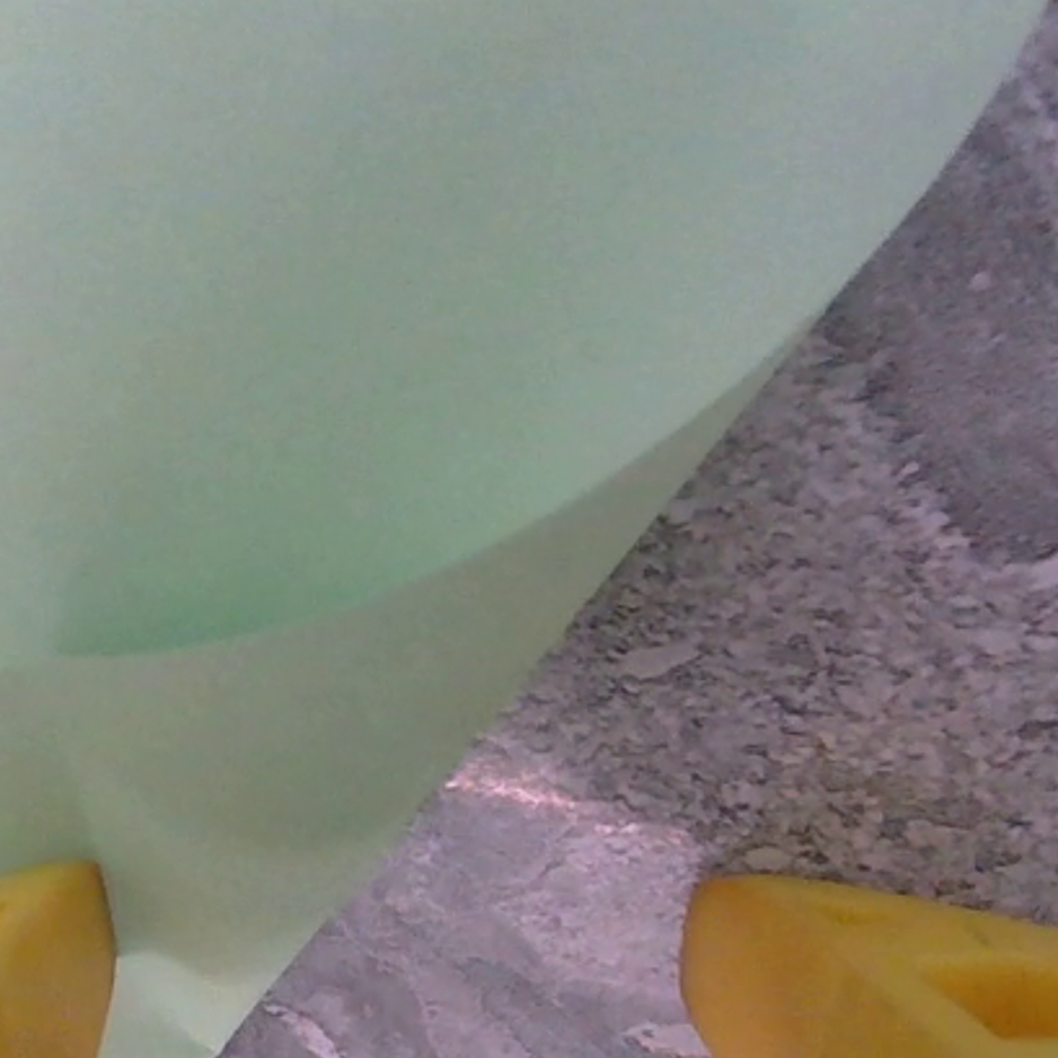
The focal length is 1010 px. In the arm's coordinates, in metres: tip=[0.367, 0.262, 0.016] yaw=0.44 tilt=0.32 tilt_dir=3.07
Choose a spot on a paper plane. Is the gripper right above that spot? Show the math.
Paper plane: at (283, 342)
Going straight down, the gripper lands at: (436, 882)
Offset right in the picture ≈ -0.010 m
Offset up in the picture ≈ 0.051 m
Picture right, in the arm's axes = (cos(yaw), sin(yaw)) = (cos(0.44), sin(0.44)) = (0.905, 0.426)
Picture up, in the arm's axes = (-sin(yaw), cos(yaw)) = (-0.426, 0.905)
Move = offset right · picture right + offset up · picture up = -0.010 · (0.905, 0.426) + 0.051 · (-0.426, 0.905) = (-0.031, 0.042) m
New position = tip + move = (0.367, 0.262) + (-0.031, 0.042) = (0.336, 0.304) m
Distance to move = √((-0.031)² + 0.042²) = 0.052 m
Lined up (within 0.02 m)? 0.052 ≥ 0.02, so no
